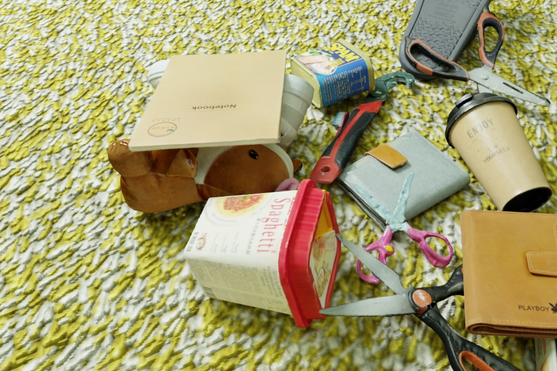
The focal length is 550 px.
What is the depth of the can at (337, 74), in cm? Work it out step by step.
Edges: (296, 75), (364, 52)
Real size across the view ~ 10.0 cm
Apparent size = sqrt((364 - 296)**2 + (75 - 52)**2) = 72 px
Distance = focal length * real size / apparent size = 550 * 10.0 / 72 = 76.4 cm
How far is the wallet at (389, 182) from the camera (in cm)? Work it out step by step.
Edges: (359, 205), (446, 154)
Real size across the view ~ 12.0 cm
Apparent size = sqrt((446 - 359)**2 + (205 - 154)**2) = 101 px
Distance = focal length * real size / apparent size = 550 * 12.0 / 101 = 65.3 cm
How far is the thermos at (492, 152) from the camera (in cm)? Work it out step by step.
Edges: (468, 93), (519, 212)
Real size across the view ~ 15.3 cm
Apparent size = sqrt((519 - 468)**2 + (212 - 93)**2) = 129 px
Distance = focal length * real size / apparent size = 550 * 15.3 / 129 = 65.2 cm
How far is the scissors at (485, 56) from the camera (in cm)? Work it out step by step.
Edges: (406, 57), (547, 99)
Real size across the view ~ 20.8 cm
Apparent size = sqrt((547 - 406)**2 + (99 - 57)**2) = 147 px
Distance = focal length * real size / apparent size = 550 * 20.8 / 147 = 77.8 cm
